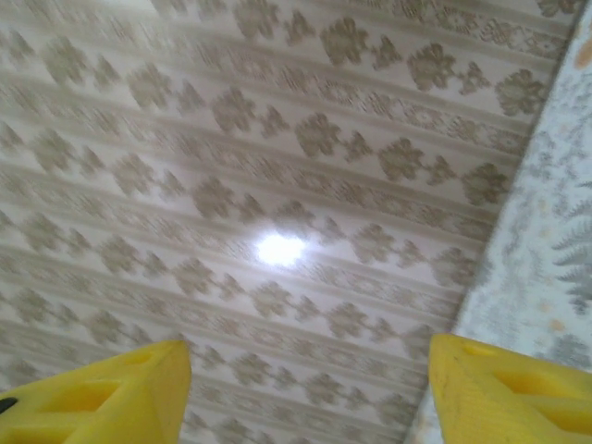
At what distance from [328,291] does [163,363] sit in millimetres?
542

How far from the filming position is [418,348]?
62.2 cm

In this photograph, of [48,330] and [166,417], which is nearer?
[166,417]

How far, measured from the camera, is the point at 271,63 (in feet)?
1.770

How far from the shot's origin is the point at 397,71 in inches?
21.05

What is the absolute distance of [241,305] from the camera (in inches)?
24.45

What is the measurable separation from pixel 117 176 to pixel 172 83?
173mm

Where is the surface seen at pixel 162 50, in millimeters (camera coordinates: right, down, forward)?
(-206, -260, 539)

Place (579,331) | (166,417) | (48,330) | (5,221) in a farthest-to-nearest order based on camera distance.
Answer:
(48,330) > (5,221) > (579,331) > (166,417)

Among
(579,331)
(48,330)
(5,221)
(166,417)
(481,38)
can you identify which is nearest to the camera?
(166,417)

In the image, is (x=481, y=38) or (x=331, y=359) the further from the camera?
(x=331, y=359)

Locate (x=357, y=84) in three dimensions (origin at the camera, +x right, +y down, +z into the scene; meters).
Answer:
(0.088, -0.208, 0.541)

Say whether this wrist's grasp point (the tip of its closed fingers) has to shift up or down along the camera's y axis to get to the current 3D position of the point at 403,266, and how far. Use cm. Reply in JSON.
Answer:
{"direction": "down", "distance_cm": 3.9}

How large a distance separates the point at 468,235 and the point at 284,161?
31.8cm

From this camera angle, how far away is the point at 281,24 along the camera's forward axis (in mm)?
528

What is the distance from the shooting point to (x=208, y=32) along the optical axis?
1.749 feet

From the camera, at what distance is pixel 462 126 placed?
1.788ft

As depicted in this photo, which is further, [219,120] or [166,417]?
[219,120]

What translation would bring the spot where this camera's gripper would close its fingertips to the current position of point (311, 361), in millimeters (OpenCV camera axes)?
(20, 211, 543)

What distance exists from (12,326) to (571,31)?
3.352 ft

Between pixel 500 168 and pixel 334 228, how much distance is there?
0.898 feet

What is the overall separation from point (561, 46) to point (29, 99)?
0.804 meters

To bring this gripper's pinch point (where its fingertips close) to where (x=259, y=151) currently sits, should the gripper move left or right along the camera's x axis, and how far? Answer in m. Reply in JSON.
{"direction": "left", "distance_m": 0.064}

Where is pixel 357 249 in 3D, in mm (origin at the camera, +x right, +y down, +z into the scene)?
(96, 44, 592)

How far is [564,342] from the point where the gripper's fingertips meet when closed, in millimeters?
378

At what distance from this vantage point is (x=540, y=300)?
0.400 m

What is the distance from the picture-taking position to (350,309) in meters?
0.614
